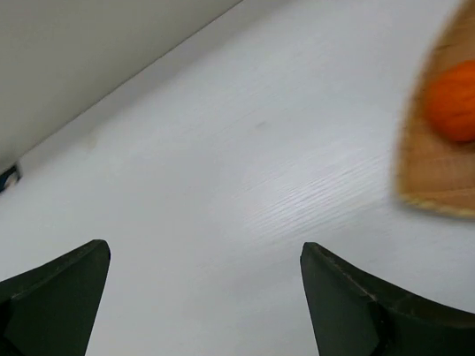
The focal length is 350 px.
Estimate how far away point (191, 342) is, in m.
0.42
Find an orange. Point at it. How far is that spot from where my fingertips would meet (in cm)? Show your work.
Where the fingertips would meet: at (202, 249), depth ≈ 14.9 cm
Orange: at (464, 107), depth ≈ 27.7 cm
Forward = object depth − fingertip depth = 27.7 − 14.9 = 12.8 cm
Right of the fingertips ≈ 20.7 cm
Down from the fingertips ≈ -10.0 cm
Straight-line distance = √(forward² + right² + down²) = √(12.8² + 20.7² + (-10.0)²) = 26.3 cm
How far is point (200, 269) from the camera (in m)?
0.43
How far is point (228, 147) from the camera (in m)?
0.43
